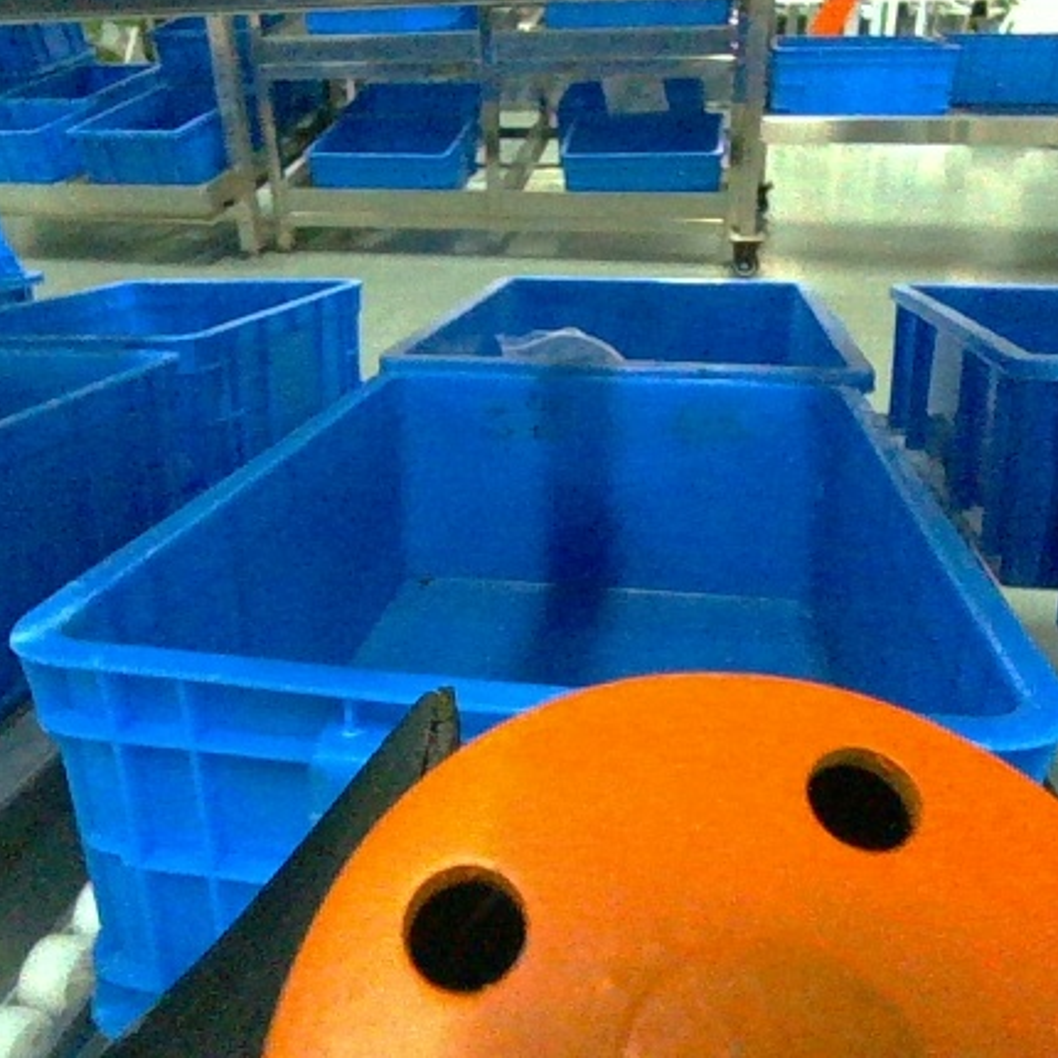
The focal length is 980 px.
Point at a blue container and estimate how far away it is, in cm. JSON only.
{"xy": [517, 540], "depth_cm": 71.3}
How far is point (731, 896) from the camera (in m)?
0.06
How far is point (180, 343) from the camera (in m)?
0.78
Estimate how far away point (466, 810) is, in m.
0.07
